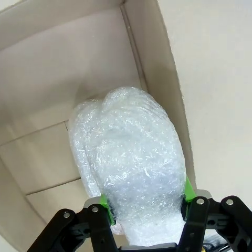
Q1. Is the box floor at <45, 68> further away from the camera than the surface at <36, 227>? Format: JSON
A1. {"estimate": false}

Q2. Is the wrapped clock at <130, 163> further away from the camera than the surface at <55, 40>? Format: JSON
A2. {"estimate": false}

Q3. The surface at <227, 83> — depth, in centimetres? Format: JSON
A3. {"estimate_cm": 15.6}

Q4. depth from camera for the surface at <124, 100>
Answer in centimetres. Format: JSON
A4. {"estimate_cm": 12.9}

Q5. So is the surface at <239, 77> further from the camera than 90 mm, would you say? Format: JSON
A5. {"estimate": true}

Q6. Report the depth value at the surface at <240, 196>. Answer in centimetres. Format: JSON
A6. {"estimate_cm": 21.9}

